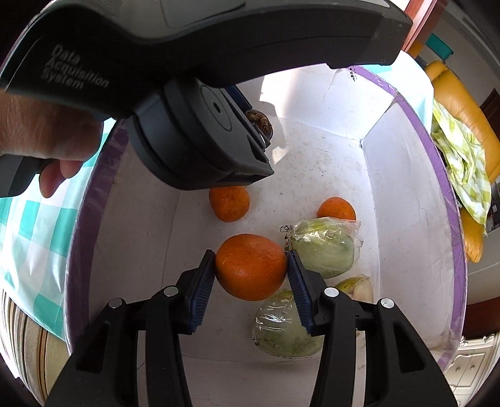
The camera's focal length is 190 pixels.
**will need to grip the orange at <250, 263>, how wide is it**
3.8 cm, roughly.

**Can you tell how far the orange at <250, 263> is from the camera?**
That's 9.4 cm.

